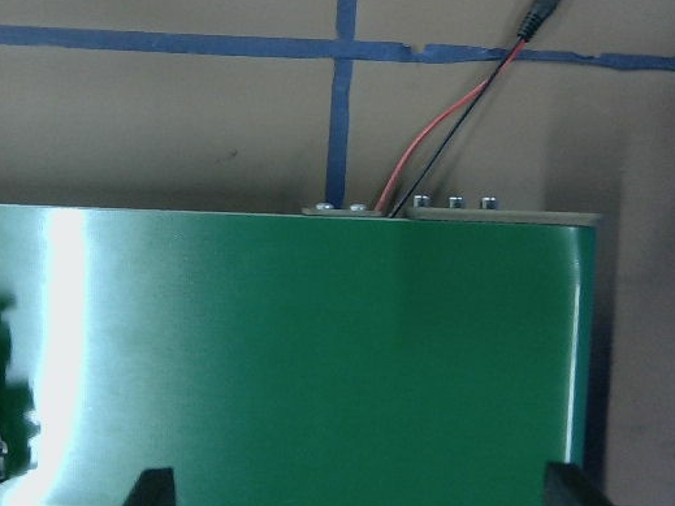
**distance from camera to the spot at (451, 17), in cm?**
31.7 cm.

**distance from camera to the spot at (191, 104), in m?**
0.320 m.

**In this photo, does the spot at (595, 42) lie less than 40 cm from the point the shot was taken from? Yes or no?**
Yes.

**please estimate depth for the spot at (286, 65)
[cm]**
31.9 cm.

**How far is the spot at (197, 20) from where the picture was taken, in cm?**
31.8 cm.

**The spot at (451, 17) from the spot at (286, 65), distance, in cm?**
8.9 cm.

